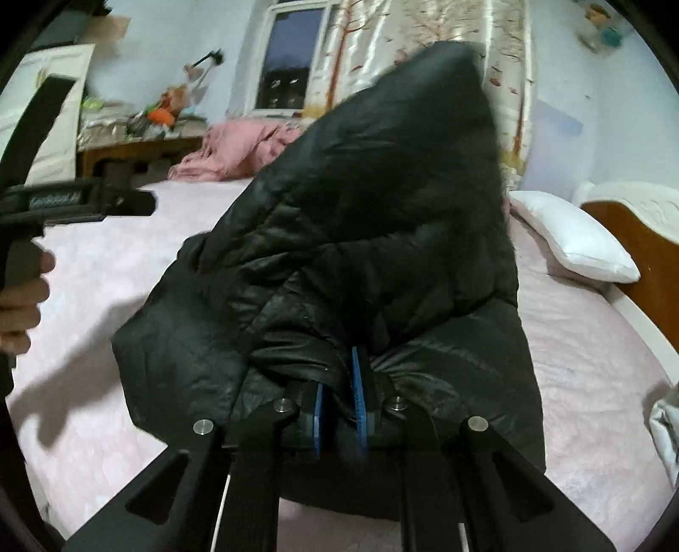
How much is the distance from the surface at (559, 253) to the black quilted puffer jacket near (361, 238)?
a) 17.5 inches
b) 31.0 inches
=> b
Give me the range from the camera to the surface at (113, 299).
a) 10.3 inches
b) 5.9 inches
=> a
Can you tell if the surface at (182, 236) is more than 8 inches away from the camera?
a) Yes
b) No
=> a
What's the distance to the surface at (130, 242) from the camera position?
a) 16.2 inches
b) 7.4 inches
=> a
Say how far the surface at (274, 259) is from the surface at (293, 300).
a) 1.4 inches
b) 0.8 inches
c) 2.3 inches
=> b
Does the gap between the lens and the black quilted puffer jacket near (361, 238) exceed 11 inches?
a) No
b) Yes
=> a
